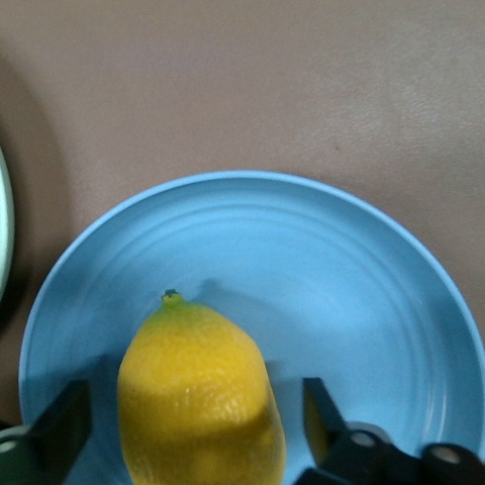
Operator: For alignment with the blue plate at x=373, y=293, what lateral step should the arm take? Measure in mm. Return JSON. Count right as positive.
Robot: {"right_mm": 72}
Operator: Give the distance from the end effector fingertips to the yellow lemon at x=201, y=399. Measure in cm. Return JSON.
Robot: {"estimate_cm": 3}
